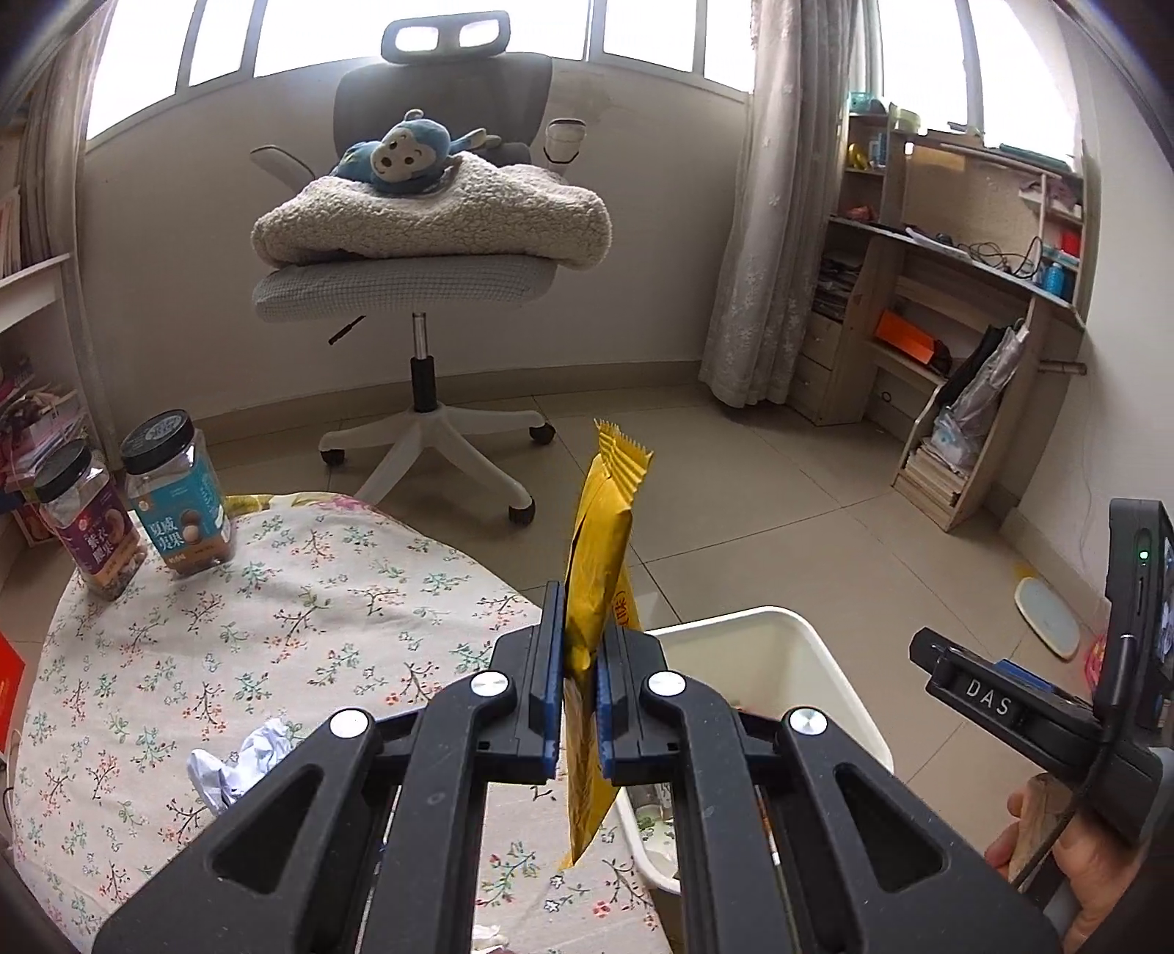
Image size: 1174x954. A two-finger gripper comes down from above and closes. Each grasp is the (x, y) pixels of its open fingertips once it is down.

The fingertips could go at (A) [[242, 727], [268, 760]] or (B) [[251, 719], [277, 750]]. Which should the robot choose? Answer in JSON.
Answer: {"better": "A", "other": "slips"}

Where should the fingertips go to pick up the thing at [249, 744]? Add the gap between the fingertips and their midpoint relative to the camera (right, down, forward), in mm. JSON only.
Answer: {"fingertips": [[241, 731], [268, 758]], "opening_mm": 37, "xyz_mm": [-241, 193, 231]}

